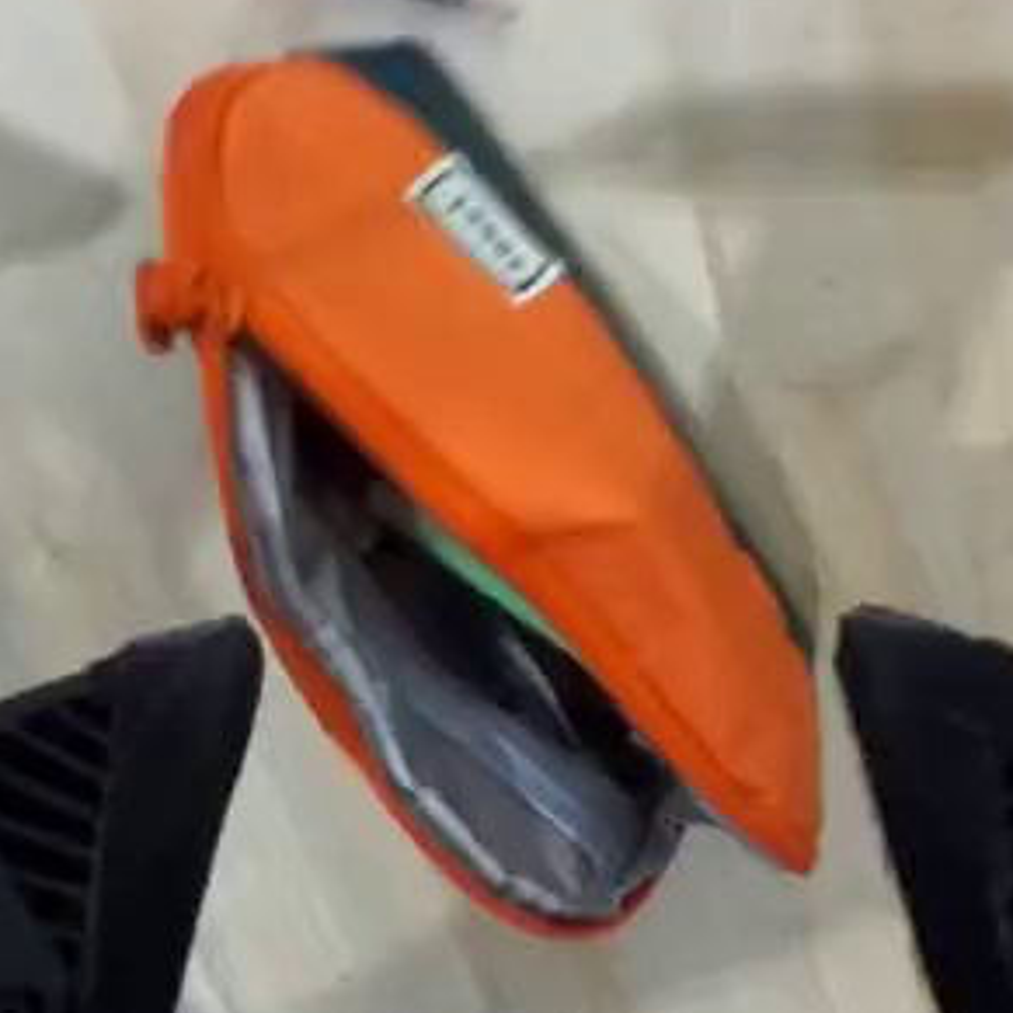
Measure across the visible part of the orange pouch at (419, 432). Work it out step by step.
True size ≈ 22.7 cm
Edge pixels: (213, 78), (667, 857)
Size in the image = √((667 - 213)² + (857 - 78)²) = 902 px
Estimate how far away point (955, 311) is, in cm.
33.0
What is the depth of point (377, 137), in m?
0.288
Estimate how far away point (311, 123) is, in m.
0.281
